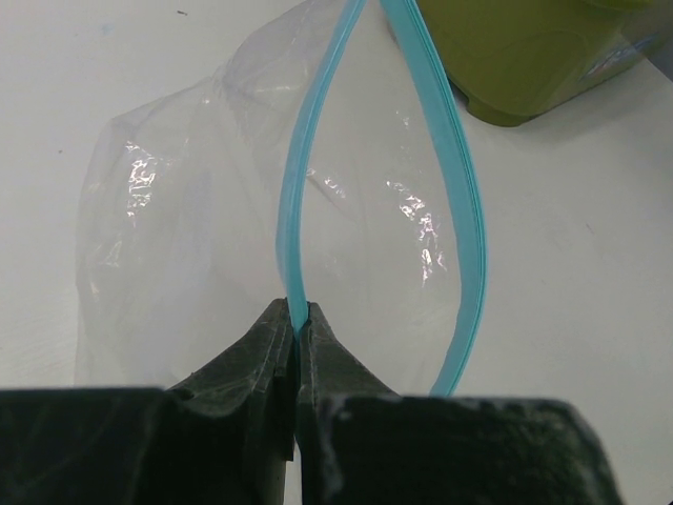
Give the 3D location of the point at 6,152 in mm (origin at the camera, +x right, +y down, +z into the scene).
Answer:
(-282, -86, 374)

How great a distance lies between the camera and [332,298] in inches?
13.98

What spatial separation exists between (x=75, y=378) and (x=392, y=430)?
0.335 meters

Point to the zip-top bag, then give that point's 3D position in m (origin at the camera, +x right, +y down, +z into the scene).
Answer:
[168,233], at (-0.130, -0.015, 0.347)

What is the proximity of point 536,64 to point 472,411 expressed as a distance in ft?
1.564

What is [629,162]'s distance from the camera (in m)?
0.533

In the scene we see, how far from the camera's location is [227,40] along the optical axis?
49.9 centimetres

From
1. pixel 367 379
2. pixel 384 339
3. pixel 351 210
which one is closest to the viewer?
pixel 367 379

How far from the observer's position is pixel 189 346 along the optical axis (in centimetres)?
31.1

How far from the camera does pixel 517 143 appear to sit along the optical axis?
0.511 metres

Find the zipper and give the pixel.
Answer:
(291, 201)

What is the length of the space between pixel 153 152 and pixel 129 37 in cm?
17.9

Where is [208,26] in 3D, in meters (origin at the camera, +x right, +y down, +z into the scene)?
(-0.143, -0.252, 0.503)

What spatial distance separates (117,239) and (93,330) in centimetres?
7.2

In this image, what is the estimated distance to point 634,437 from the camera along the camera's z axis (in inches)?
14.53

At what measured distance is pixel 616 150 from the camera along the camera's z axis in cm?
53.9

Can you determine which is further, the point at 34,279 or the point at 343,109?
the point at 343,109

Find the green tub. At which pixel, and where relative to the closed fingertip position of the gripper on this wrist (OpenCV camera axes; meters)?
[514, 54], offset (0.179, -0.204, 0.286)

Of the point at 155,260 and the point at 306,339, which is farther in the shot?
the point at 155,260

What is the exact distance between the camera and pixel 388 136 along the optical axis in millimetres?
442
